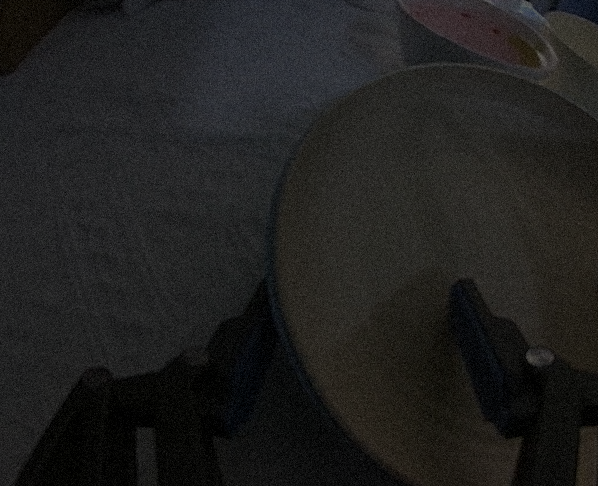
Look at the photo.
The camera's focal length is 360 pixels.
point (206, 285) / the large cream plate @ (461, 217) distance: 0.109 m.
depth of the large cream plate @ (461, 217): 0.142 m.
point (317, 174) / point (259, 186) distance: 0.050 m.
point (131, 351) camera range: 0.125 m.
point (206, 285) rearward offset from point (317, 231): 0.022 m.
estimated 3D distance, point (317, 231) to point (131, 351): 0.085 m.
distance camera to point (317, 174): 0.127 m.
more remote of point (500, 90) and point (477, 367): Point (500, 90).
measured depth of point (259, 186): 0.170 m.
